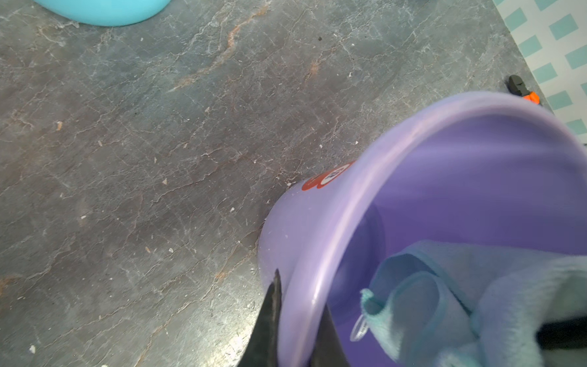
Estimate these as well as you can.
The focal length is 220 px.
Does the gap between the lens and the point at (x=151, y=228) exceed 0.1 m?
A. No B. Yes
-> B
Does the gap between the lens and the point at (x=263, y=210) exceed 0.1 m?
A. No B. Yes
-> B
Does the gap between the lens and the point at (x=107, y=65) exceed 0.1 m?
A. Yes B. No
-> A
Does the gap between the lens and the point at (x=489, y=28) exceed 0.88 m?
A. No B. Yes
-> A
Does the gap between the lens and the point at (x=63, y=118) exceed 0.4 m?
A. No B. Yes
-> A
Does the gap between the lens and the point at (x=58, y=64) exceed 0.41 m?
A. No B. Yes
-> A
